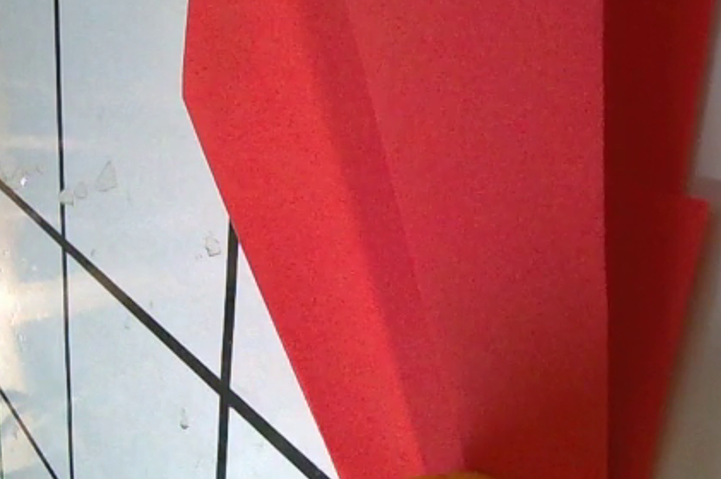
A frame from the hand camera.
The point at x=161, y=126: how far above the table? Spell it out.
Zero centimetres
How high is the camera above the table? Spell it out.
Seven centimetres
